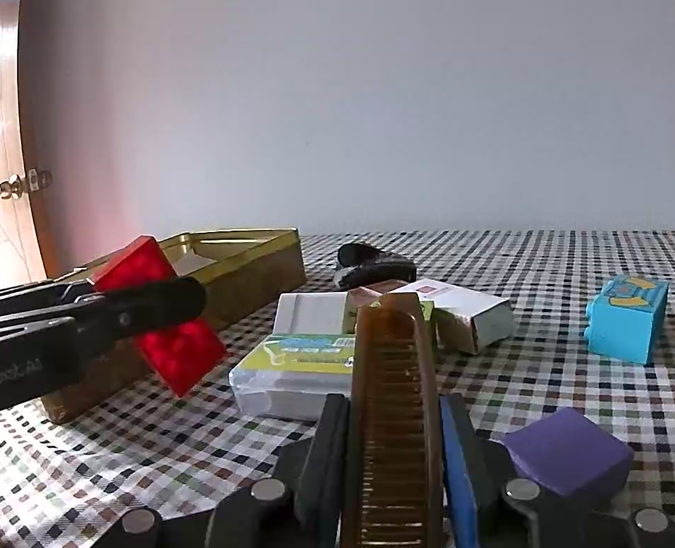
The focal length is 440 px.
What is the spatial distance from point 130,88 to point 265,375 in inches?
31.68

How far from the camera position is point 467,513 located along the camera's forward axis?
0.225 ft

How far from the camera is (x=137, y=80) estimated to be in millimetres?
743

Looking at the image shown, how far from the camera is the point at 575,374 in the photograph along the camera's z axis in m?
0.195

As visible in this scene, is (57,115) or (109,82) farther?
(57,115)

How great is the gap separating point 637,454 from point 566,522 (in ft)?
0.363

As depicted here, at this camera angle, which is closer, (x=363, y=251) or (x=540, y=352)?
(x=540, y=352)

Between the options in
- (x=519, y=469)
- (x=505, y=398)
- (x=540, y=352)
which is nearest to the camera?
(x=519, y=469)

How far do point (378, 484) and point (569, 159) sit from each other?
0.499m

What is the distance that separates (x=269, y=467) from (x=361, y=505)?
9.1cm

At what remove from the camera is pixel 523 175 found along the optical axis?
49.8 cm

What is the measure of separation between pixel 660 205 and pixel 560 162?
14.3 centimetres

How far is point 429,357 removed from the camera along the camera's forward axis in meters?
0.123

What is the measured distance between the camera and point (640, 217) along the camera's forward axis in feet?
1.441

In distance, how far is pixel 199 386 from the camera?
9.67 inches

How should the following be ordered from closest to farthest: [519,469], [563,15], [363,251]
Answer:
[519,469]
[363,251]
[563,15]

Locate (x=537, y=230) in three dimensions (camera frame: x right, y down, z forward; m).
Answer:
(0.252, -0.058, 0.507)

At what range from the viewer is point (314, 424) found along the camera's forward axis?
0.646ft

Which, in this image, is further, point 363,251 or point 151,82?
point 151,82

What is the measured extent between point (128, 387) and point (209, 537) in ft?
0.745

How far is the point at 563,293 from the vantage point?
0.976 ft

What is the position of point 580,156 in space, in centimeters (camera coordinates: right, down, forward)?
(29.3, -14.9, 45.6)

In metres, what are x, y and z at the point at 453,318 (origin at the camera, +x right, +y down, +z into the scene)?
(0.064, 0.025, 0.235)
